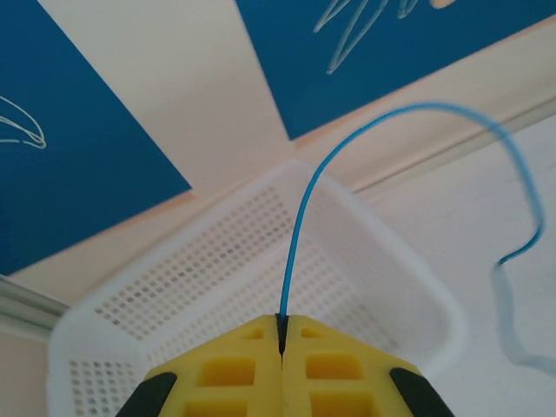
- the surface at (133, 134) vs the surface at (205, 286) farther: The surface at (205, 286)
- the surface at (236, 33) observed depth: 28 cm
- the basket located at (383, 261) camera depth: 32 cm
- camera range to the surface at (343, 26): 31 cm
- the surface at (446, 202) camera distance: 43 cm
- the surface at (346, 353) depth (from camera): 7 cm
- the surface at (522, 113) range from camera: 47 cm
